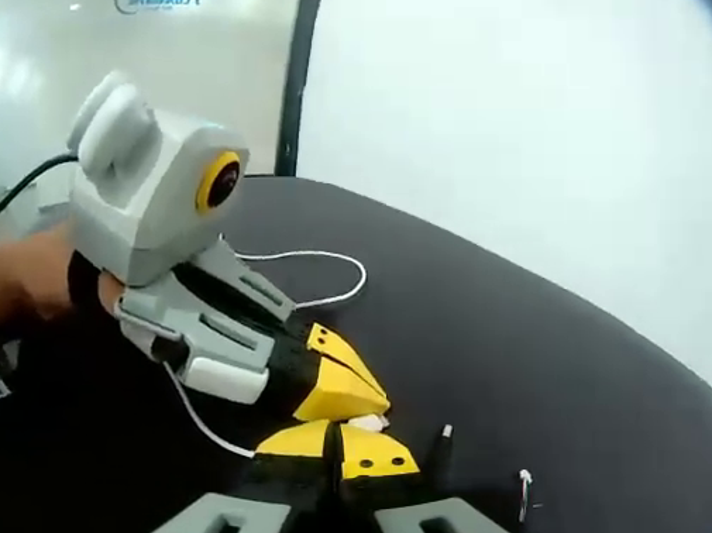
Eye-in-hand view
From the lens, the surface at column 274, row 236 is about 35.7 cm away.
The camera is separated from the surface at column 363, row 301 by 24.7 cm.
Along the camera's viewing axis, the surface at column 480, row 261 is 39.7 cm out.
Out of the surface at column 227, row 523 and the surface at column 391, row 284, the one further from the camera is the surface at column 391, row 284.
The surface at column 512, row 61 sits 35.2 cm from the camera.
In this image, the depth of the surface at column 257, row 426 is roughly 12.2 cm.
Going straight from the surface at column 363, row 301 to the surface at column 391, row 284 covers 4.8 cm.
